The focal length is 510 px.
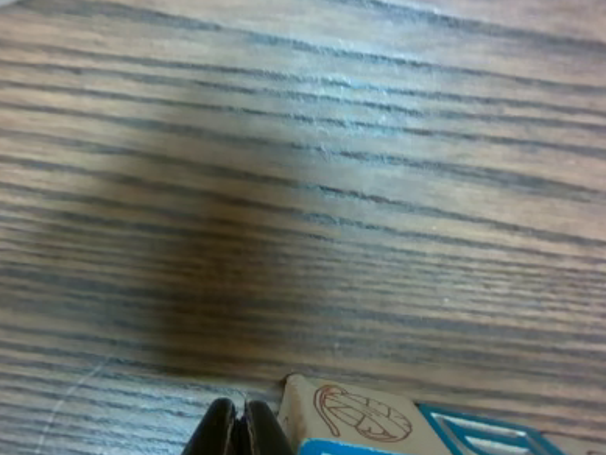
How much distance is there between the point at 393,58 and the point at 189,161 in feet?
0.163

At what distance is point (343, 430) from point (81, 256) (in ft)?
0.222

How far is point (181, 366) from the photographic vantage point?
0.114 metres

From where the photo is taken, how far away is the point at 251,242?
114 mm

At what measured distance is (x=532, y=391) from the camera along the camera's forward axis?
0.124 metres

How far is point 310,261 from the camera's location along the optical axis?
0.116 meters

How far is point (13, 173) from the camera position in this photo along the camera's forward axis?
0.106 metres

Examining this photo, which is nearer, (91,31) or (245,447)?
(245,447)

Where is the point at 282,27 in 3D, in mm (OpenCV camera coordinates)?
(-5, -43, 111)

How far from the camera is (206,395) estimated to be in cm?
11.6

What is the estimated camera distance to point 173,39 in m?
0.108

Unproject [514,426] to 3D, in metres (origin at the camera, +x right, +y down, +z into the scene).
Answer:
(0.048, 0.046, 0.121)

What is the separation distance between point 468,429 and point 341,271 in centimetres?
4.2

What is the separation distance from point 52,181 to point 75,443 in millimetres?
62

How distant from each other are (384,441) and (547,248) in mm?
62

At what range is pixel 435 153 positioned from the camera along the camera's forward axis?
11.7 centimetres

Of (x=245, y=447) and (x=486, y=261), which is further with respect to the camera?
(x=486, y=261)

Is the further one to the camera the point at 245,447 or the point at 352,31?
the point at 352,31

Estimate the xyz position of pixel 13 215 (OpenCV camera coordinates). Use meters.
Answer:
(-0.066, -0.003, 0.107)

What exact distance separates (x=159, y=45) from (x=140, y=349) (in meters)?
0.068

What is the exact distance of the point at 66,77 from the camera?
0.106 metres
